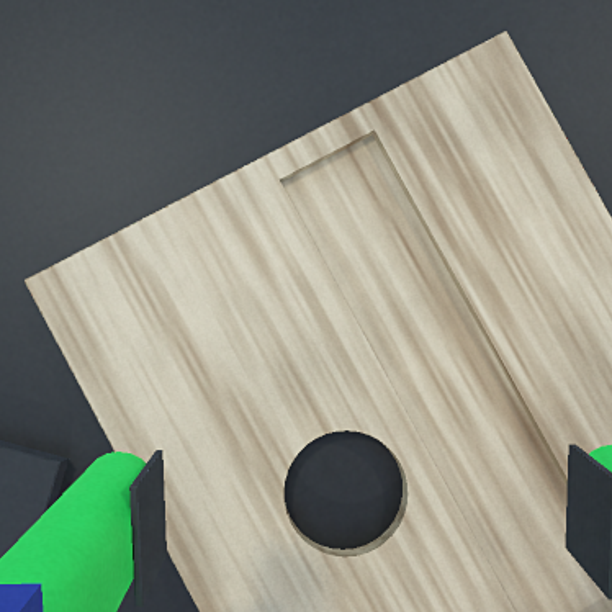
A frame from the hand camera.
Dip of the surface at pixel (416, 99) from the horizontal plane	0 degrees
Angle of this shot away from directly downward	6 degrees
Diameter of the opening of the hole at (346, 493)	0.039 metres
